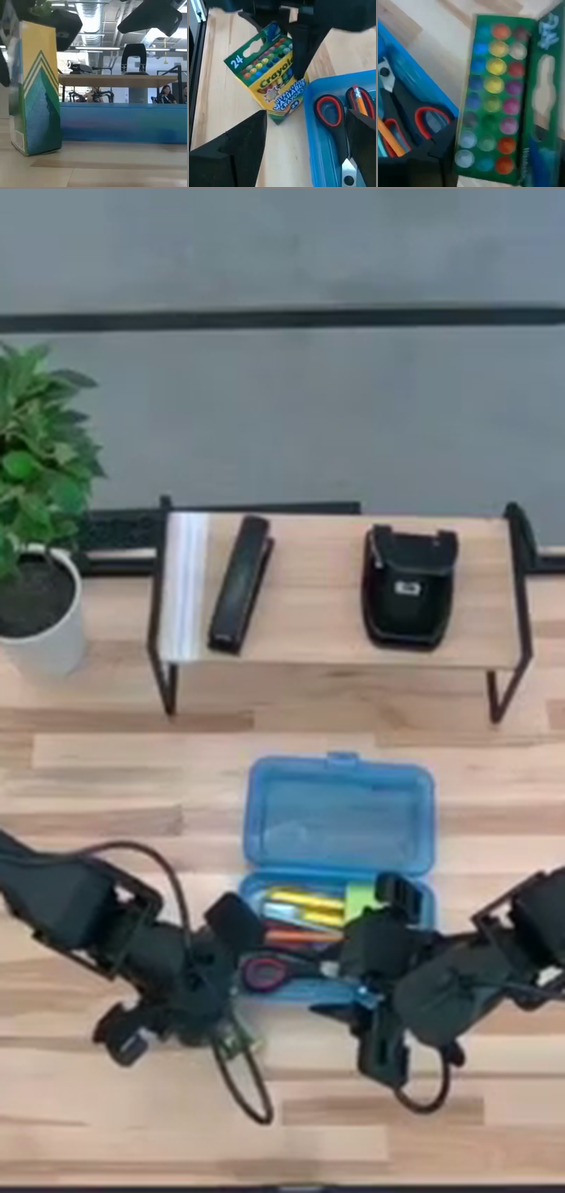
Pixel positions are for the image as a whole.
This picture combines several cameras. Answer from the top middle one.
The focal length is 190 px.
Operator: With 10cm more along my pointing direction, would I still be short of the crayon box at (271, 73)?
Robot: nope
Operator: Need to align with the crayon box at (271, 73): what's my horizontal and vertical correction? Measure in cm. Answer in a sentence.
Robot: For a straight-on approach to the crayon box at (271, 73), shift the end effector 2.8cm left and 0.4cm up.
